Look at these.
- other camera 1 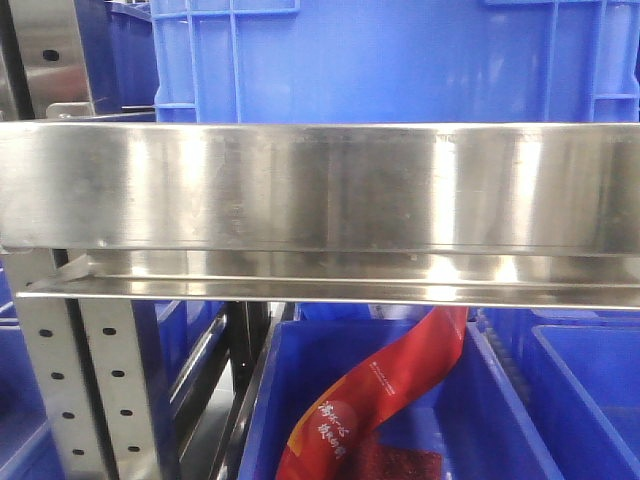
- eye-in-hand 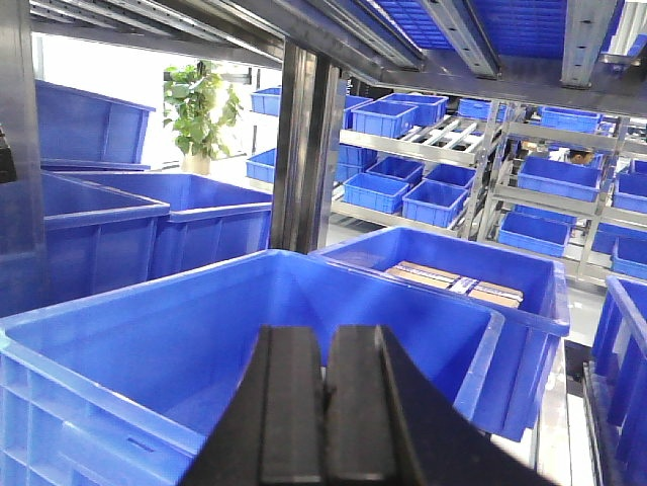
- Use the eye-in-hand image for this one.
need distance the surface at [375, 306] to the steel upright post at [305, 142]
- 0.425m
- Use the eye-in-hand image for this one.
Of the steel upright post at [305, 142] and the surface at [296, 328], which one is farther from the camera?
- the steel upright post at [305, 142]
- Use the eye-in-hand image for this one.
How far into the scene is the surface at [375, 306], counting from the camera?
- 0.640m
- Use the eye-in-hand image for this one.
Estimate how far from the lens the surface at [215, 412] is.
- 0.560m
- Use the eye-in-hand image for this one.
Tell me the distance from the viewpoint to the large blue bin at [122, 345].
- 0.450m
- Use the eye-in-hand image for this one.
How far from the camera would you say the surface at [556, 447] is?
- 0.616m
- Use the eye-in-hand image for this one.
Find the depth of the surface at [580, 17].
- 0.527m
